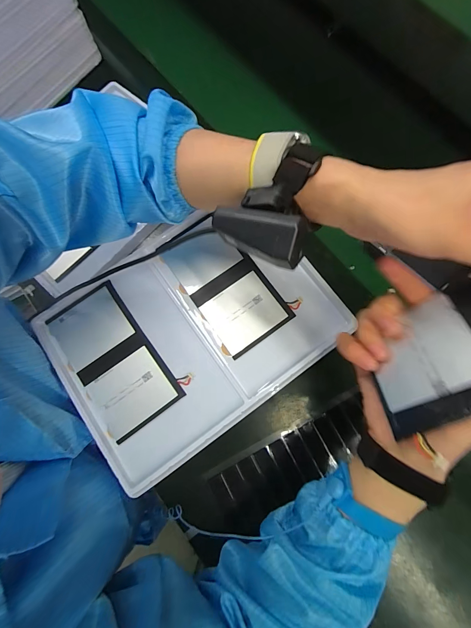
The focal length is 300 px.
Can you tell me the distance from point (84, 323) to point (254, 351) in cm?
21.5

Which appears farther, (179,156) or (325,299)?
(325,299)

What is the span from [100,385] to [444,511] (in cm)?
45.9

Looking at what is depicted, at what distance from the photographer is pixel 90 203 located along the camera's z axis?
0.926 ft

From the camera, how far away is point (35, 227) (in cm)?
24.2

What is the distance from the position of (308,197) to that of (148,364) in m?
0.254

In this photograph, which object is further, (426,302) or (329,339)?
(329,339)

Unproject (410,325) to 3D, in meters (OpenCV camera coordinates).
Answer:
(0.144, 0.009, 0.245)

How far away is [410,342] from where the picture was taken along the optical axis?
0.787ft

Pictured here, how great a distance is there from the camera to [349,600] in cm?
23.6

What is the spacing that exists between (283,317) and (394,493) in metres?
0.198

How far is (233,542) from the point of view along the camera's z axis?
12.71 inches

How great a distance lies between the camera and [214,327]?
36.2 cm

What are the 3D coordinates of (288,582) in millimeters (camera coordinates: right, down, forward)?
(45, 232, 258)

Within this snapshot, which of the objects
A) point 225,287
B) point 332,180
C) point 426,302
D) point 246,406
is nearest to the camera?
point 332,180

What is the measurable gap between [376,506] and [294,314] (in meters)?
0.202

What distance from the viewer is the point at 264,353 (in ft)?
1.167

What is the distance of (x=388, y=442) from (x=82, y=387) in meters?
0.323

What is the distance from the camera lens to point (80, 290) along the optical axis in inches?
15.00

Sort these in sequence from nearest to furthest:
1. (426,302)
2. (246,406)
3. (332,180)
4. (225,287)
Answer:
1. (332,180)
2. (426,302)
3. (246,406)
4. (225,287)

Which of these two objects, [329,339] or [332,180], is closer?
[332,180]

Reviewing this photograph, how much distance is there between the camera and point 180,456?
1.068 feet

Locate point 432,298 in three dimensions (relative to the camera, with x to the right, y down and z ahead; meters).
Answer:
(0.157, -0.012, 0.238)
